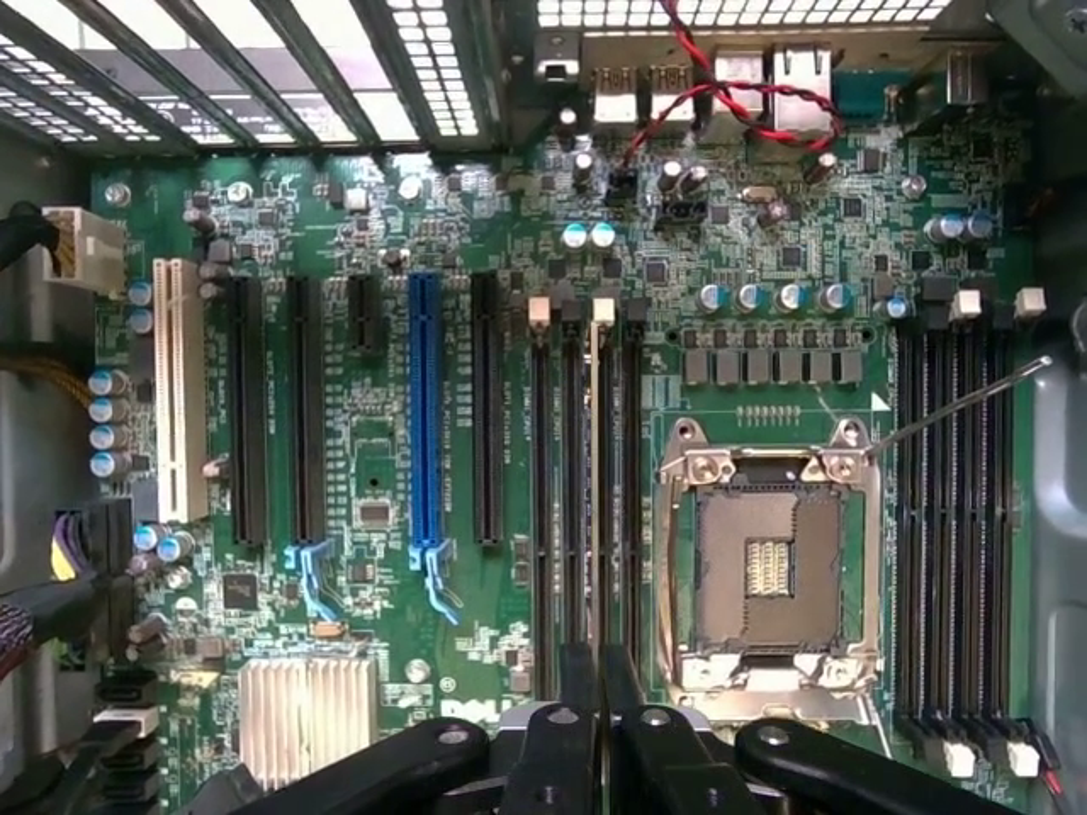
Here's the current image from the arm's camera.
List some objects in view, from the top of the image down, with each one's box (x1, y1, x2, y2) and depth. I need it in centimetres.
1. green motherboard: [92, 119, 1031, 808]; 22.9 cm
2. white expansion slot: [153, 258, 209, 523]; 21.5 cm
3. black memory slot: [470, 272, 504, 550]; 22.5 cm
4. blue expansion slot: [408, 273, 457, 623]; 22.2 cm
5. black expansion slot: [346, 273, 387, 357]; 22.1 cm
6. black expansion slot: [284, 277, 328, 543]; 22.2 cm
7. black memory slot: [226, 277, 268, 547]; 22.5 cm
8. black expansion slot: [560, 301, 588, 644]; 22.7 cm
9. black memory slot: [620, 319, 645, 669]; 22.7 cm
10. black memory slot: [895, 326, 926, 723]; 22.6 cm
11. black memory slot: [593, 326, 620, 640]; 22.7 cm
12. black memory slot: [953, 329, 985, 720]; 22.1 cm
13. black memory slot: [983, 331, 1014, 718]; 22.2 cm
14. black memory slot: [924, 331, 955, 722]; 22.1 cm
15. black memory slot: [530, 334, 555, 700]; 22.6 cm
16. silver heat sink: [239, 657, 377, 790]; 22.5 cm

